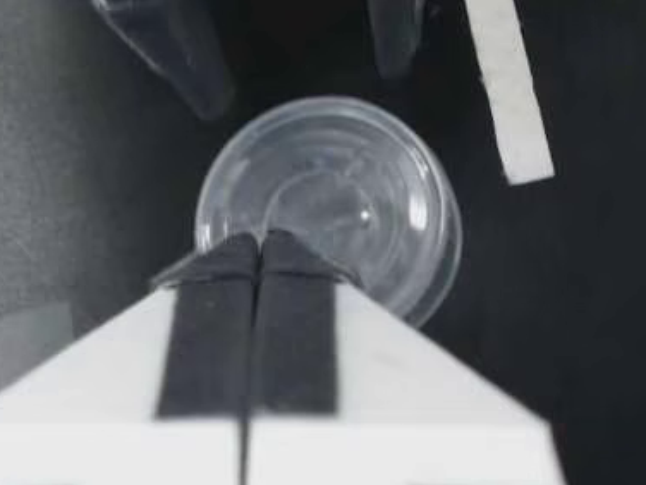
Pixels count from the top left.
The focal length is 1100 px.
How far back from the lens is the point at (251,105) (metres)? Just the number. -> 0.229
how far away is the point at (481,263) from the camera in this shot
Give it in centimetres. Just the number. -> 21.1
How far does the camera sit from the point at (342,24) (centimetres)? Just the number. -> 23.0
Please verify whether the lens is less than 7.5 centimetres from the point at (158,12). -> No.
